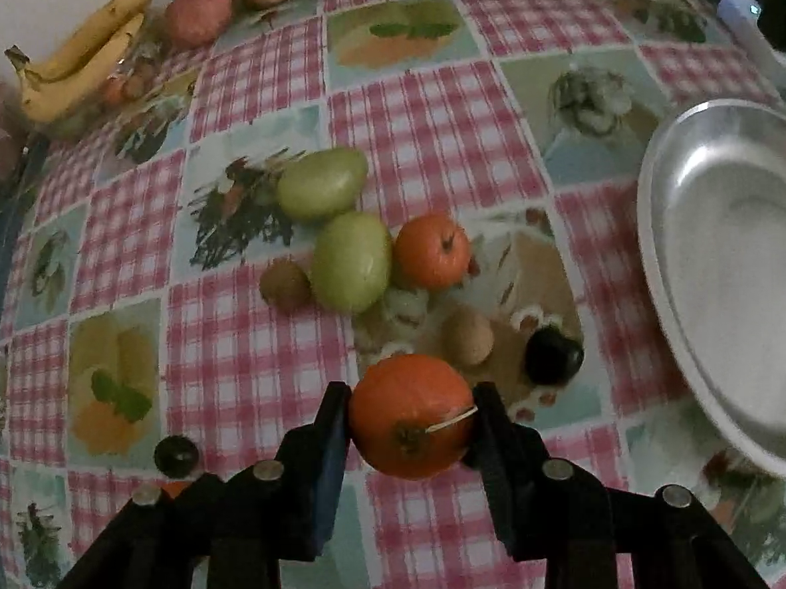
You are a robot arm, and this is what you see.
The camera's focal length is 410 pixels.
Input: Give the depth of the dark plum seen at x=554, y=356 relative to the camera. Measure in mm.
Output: 168 mm
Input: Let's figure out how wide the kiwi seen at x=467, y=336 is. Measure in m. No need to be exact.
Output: 0.02 m
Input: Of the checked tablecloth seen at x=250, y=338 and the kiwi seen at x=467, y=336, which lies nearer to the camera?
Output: the kiwi
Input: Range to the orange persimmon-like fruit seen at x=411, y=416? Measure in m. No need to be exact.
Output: 0.10 m
